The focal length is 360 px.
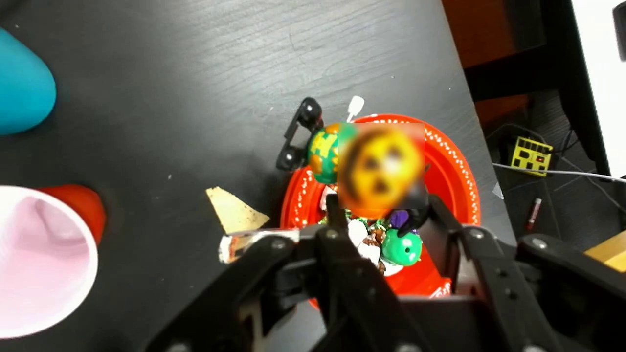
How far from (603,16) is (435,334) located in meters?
0.608

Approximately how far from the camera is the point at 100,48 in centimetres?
26.8

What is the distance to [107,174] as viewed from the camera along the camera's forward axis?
276mm

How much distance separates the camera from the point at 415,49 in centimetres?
33.9

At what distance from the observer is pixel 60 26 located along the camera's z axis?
0.855 feet

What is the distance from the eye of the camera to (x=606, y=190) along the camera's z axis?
148.7 cm

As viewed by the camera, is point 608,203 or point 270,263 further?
point 608,203

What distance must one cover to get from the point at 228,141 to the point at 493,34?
1.270 m

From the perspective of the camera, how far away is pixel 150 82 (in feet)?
0.917

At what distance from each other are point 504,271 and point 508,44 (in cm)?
142.4

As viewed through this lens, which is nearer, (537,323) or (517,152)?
(537,323)

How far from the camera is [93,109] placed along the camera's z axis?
27.1 cm

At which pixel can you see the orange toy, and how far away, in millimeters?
(378,169), 142 millimeters

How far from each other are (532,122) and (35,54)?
1480 mm

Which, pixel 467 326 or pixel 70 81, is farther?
pixel 70 81

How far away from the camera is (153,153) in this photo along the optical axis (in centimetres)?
28.4

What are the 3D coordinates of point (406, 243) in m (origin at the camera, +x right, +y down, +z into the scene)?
(0.076, 0.056, 0.302)

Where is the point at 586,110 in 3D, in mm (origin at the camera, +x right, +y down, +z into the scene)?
(407, -100, 540)
